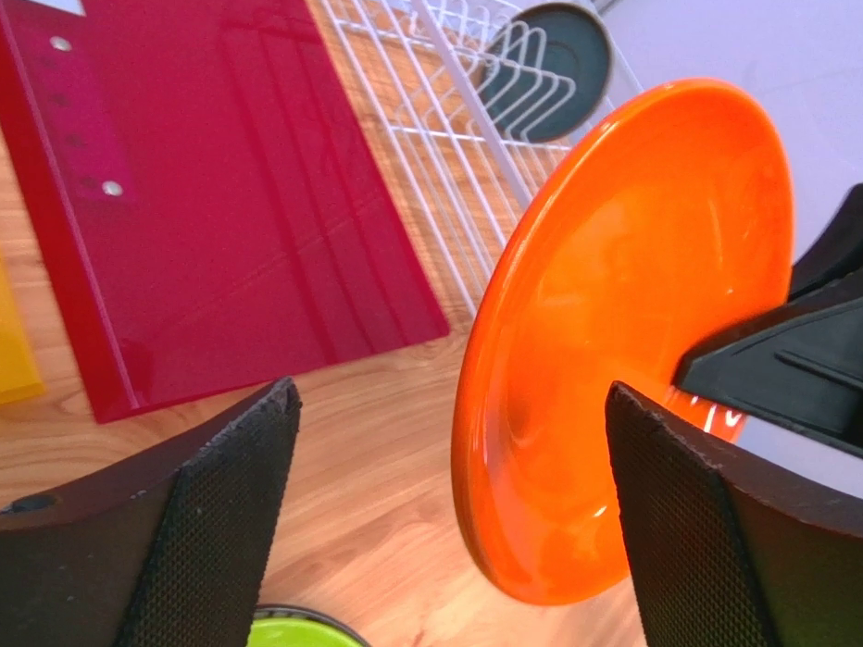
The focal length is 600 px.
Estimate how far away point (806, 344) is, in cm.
20.7
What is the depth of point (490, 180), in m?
0.583
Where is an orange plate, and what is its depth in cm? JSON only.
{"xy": [643, 261], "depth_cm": 18.3}
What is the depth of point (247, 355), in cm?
31.5
